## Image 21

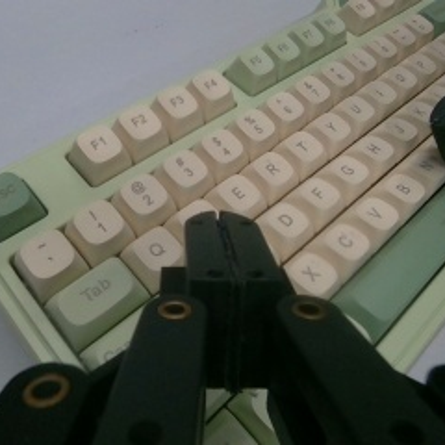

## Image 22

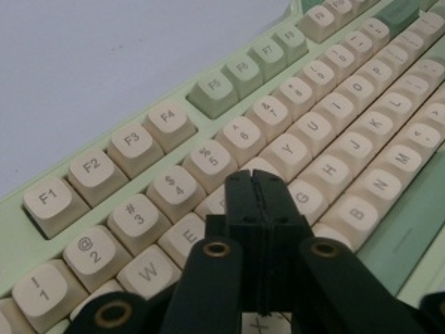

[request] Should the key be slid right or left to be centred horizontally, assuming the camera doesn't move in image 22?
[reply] right
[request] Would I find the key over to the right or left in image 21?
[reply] left
